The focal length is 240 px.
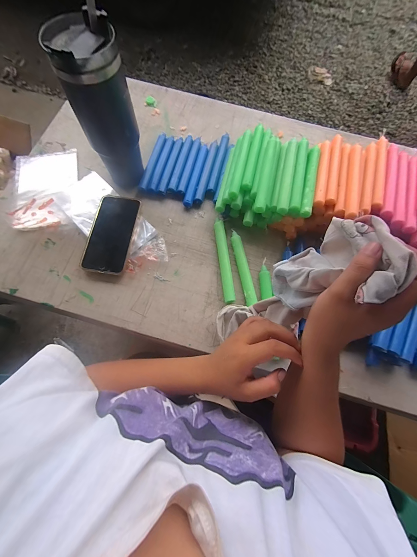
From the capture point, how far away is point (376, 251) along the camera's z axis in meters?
0.216

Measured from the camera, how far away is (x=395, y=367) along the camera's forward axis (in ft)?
1.311

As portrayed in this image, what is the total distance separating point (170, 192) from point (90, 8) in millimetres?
257

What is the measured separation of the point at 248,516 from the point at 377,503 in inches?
5.98

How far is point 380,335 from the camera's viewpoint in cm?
37.2

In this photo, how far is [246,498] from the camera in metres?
0.204

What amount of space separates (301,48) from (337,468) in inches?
95.06

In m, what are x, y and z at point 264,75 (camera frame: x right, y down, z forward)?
(0.377, -1.365, 1.616)

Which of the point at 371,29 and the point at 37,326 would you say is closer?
the point at 37,326

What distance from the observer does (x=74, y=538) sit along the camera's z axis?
0.154m

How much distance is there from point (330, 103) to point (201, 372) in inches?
76.77

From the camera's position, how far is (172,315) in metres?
0.415

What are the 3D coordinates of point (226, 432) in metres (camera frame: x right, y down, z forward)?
(0.021, 0.181, 0.283)

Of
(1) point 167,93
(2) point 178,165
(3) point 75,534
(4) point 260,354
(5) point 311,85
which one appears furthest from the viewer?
(5) point 311,85

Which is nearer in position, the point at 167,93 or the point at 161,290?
the point at 161,290

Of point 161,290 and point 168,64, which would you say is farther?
point 168,64

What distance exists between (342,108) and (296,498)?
79.72 inches

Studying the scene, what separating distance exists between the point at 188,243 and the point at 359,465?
81.9 centimetres

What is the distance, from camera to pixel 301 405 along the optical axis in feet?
0.981

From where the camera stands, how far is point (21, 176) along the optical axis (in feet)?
1.591

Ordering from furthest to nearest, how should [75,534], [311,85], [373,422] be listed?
[311,85] → [373,422] → [75,534]

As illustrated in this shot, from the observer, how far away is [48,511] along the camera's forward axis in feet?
0.529

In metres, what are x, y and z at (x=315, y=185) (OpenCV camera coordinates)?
(0.186, -0.162, 0.419)
